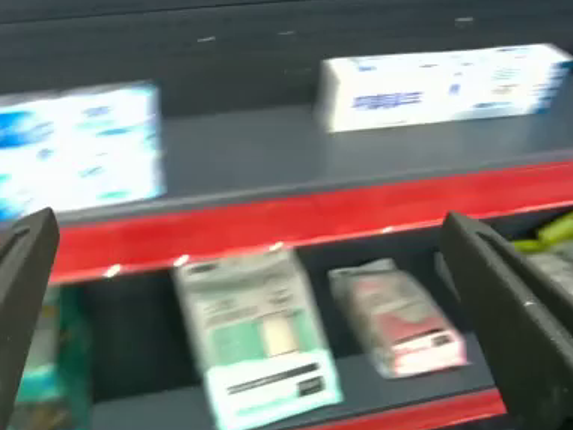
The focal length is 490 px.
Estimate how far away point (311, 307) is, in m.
0.703
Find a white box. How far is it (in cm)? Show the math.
Location: (448, 86)
Edge pixels: (318, 97), (569, 74)
Size in the image = sqrt((569 - 318)^2 + (97 - 74)^2) = 252 px
Real size ≈ 21.7 cm
Distance from the camera = focal length * real size / size in the image = 490 * 21.7 / 252 = 42.2 cm
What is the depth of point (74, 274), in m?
0.369
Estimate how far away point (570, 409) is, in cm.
8.5
